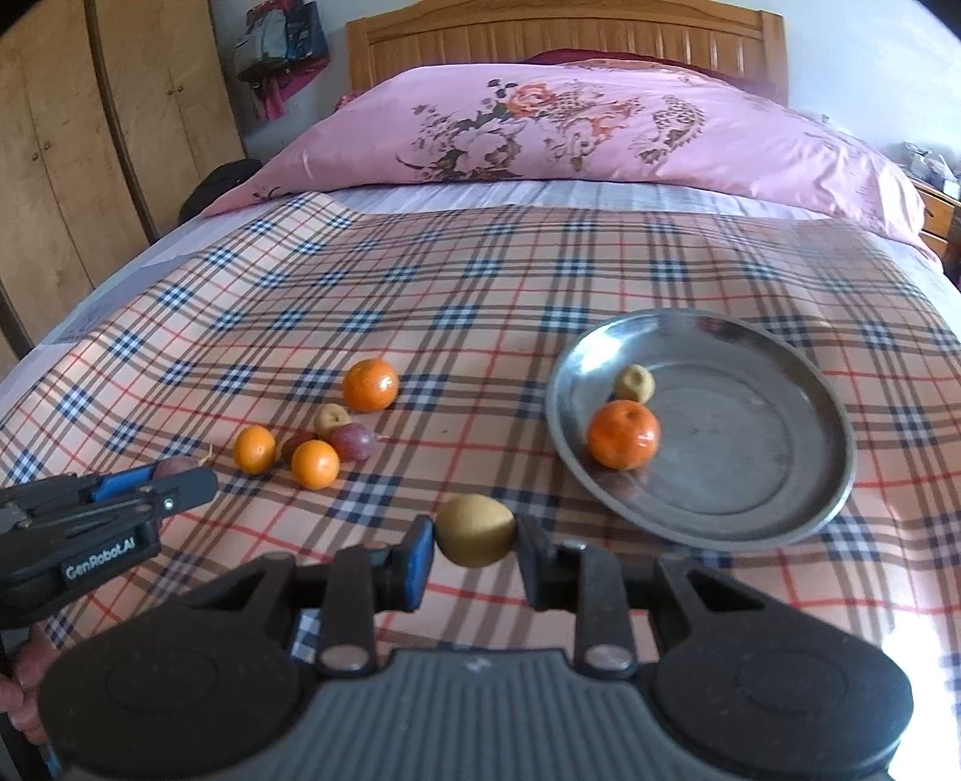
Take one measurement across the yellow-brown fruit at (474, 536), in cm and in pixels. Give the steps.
Physical span ≈ 2.3 cm
Edges: (474, 494), (474, 568)
Span in pixels = 568 − 494 = 74 px
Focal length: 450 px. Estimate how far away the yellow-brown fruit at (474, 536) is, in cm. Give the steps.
Distance from the camera = focal length × physical span ÷ span in pixels = 450 × 2.3 ÷ 74 = 14.0 cm
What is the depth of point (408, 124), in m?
0.729
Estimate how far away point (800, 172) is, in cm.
61.5
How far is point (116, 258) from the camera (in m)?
1.336
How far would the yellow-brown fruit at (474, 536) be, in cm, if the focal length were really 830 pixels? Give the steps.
Distance from the camera = focal length × physical span ÷ span in pixels = 830 × 2.3 ÷ 74 = 25.8 cm
